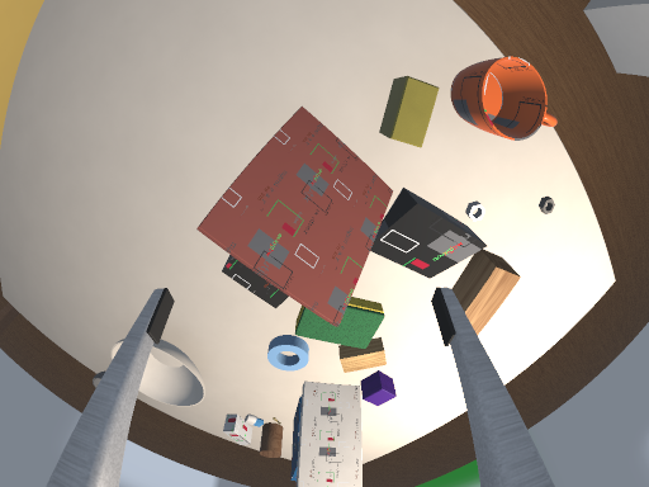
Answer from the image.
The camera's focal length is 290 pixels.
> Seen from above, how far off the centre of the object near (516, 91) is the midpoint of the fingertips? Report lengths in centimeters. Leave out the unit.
19.0
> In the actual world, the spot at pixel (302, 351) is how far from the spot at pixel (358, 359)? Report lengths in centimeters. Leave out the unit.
7.6
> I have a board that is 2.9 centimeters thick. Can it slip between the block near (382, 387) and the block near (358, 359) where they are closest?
yes
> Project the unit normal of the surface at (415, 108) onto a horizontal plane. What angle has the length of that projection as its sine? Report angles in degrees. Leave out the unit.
0
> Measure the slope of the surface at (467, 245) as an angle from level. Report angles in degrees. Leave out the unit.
31
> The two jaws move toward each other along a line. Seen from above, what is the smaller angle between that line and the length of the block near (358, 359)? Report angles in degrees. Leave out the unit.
13
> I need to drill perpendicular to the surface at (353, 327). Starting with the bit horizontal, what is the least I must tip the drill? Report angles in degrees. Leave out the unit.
90
